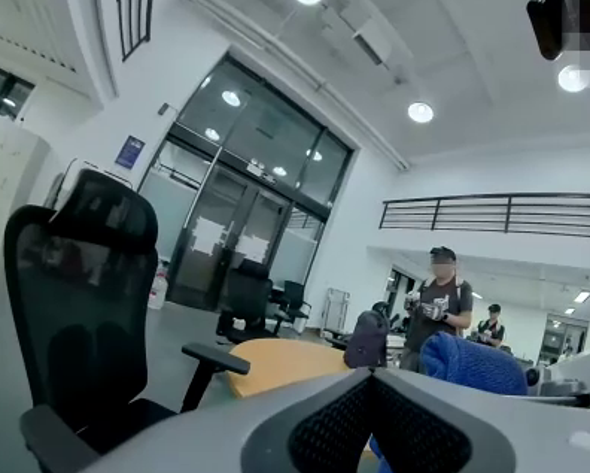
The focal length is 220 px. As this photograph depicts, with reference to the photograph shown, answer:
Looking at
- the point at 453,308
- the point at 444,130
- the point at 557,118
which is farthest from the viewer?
the point at 444,130

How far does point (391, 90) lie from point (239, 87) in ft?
9.86

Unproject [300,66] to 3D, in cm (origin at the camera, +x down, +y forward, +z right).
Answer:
(-317.1, 385.3, -9.0)

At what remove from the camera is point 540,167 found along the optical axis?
2424 mm

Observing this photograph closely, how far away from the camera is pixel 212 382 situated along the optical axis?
70.72 inches

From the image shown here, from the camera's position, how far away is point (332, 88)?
4.11 meters

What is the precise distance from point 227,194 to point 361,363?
3.72m

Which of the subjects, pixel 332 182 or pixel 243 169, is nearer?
pixel 243 169

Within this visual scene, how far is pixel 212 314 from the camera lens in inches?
150.62

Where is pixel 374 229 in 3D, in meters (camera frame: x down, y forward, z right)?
(-0.214, 5.368, 1.952)

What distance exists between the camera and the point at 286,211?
4.61 m

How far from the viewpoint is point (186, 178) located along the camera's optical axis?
3836 mm

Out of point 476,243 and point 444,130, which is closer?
point 476,243

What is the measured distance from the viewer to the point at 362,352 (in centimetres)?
103.0

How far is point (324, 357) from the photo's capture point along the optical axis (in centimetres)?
118.0

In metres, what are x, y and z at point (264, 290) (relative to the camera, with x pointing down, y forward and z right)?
(0.571, 2.465, -0.342)

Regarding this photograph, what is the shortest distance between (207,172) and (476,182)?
499.3 cm

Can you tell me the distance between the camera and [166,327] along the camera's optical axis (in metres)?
2.65

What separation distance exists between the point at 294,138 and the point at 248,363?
4.74 metres

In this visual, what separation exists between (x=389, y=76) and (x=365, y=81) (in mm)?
541

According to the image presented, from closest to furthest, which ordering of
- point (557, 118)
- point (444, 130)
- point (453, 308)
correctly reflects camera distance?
point (453, 308)
point (557, 118)
point (444, 130)

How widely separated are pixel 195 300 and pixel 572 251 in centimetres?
607.8

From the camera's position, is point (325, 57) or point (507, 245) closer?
point (507, 245)
